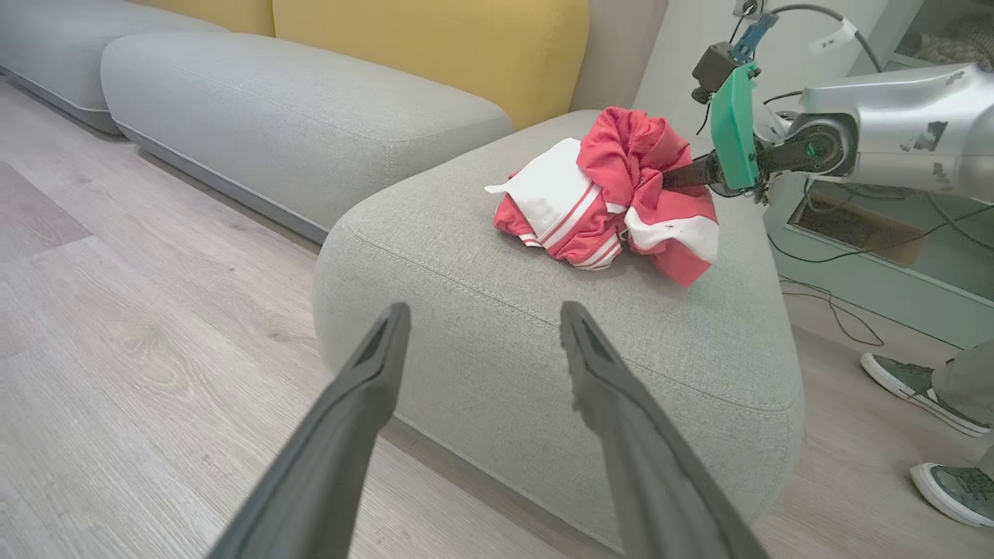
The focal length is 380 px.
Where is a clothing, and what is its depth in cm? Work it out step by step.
Location: (613, 203)
Edges: (515, 173), (714, 208)
Span in pixels = sqrt((714 - 515)**2 + (208 - 173)**2) = 202 px
Actual span ~ 20.1 cm
Depth = focal length * actual span / span in pixels = 380 * 20.1 / 202 = 37.8 cm
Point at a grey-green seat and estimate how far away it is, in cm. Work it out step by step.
Location: (498, 295)
Edges: (373, 195), (799, 444)
Span in pixels = sqrt((799 - 373)**2 + (444 - 195)**2) = 493 px
Actual span ~ 52.1 cm
Depth = focal length * actual span / span in pixels = 380 * 52.1 / 493 = 40.2 cm
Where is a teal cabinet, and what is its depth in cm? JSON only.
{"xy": [877, 272], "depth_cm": 114.7}
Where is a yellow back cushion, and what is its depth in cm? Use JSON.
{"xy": [435, 46], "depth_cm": 115.2}
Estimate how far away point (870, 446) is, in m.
0.730
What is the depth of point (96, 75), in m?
1.087
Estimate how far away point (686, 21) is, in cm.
126.4
